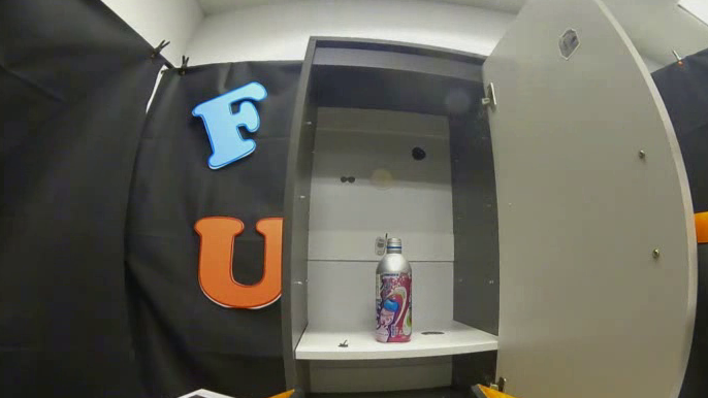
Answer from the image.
the bottle seen at (x=393, y=291) depth (from camera): 49.4 centimetres.
closest between the door seen at (x=585, y=213) and the cabinet seen at (x=296, y=213): The door.
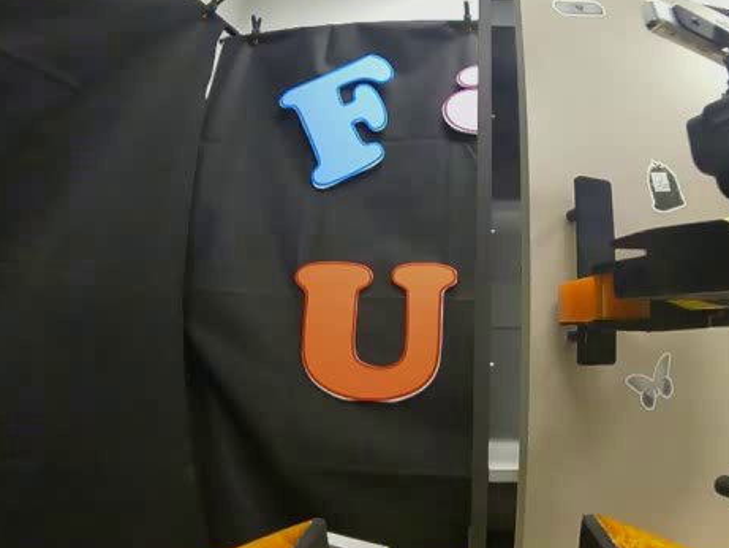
the point at (x=204, y=372) depth (from camera): 94.9 centimetres.
closest between the point at (x=497, y=95) and the point at (x=443, y=277): The point at (x=497, y=95).
